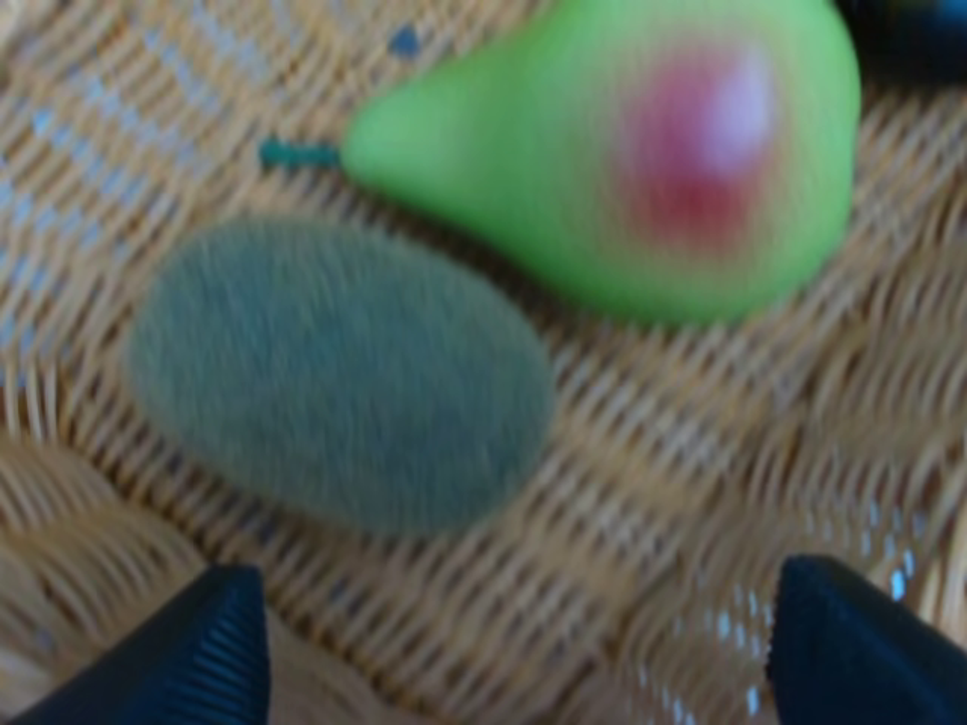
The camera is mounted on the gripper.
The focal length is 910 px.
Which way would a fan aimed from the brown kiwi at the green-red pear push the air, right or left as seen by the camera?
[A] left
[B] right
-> [B]
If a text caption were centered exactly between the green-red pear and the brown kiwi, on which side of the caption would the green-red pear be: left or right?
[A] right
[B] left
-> [A]
